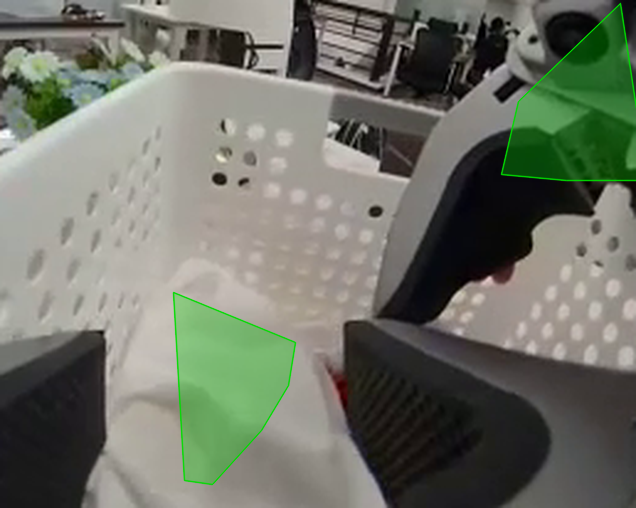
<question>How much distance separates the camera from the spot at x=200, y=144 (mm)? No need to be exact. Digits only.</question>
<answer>199</answer>
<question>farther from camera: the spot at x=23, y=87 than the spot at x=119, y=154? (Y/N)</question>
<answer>Y.</answer>
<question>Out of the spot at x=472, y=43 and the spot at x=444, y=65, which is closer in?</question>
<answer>spot at x=444, y=65</answer>
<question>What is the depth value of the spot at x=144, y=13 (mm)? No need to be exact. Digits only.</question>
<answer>1739</answer>
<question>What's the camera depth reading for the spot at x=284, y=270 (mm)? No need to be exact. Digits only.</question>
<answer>257</answer>
